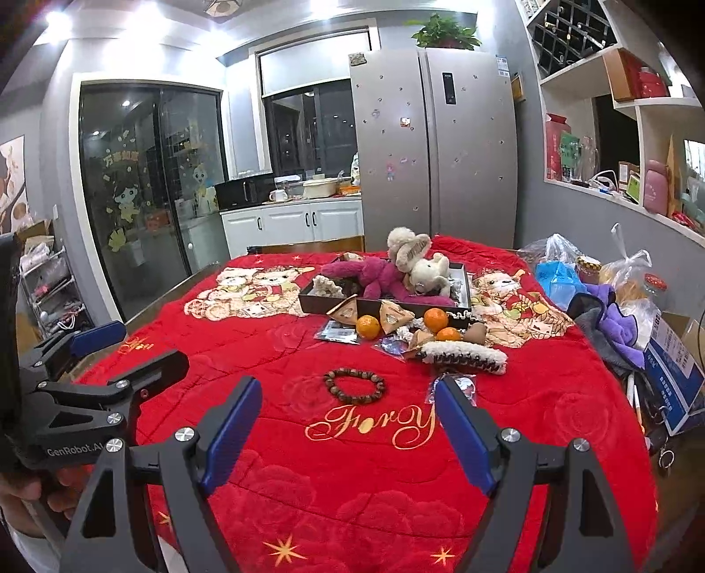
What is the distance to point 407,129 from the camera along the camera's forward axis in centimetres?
118.5

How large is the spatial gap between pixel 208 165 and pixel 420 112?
6.346ft

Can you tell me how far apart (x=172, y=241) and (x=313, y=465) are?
2.174 m

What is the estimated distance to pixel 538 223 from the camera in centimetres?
106.3

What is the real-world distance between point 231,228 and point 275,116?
3.881ft

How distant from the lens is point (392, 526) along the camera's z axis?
0.175 metres

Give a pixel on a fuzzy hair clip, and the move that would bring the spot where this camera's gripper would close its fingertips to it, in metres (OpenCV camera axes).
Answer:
(463, 354), offset (0.151, 0.029, 0.199)

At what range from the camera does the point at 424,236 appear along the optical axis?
51.8 cm

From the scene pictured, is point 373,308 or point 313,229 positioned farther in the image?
point 313,229

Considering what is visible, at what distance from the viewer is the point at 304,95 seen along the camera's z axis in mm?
1917

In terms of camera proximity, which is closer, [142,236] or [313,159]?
[142,236]

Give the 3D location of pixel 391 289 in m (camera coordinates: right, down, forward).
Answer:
(0.084, -0.029, 0.509)

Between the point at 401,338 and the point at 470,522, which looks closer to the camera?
the point at 470,522

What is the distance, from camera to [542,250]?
0.663m

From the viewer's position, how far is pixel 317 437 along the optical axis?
27.3 cm

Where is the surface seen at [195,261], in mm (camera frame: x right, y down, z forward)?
(-1335, -382, 2102)

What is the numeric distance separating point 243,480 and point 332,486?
0.310 ft

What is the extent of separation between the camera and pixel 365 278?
51.5cm

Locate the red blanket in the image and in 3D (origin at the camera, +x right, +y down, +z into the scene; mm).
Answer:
(273, 353), at (-117, 78, 416)
